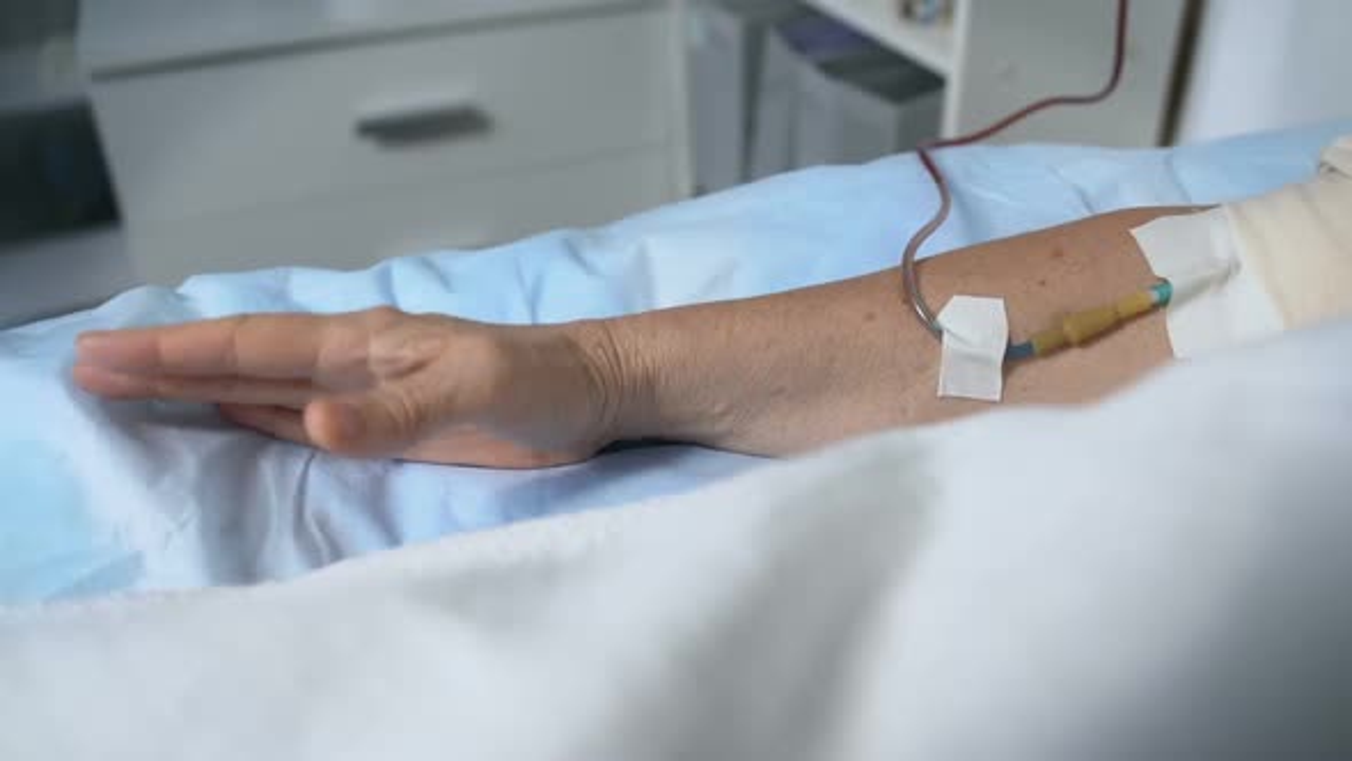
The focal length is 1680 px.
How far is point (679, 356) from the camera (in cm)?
59.4
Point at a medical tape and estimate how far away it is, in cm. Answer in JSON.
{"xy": [972, 347], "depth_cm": 59.7}
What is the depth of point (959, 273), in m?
0.615
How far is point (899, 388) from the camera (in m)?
0.604
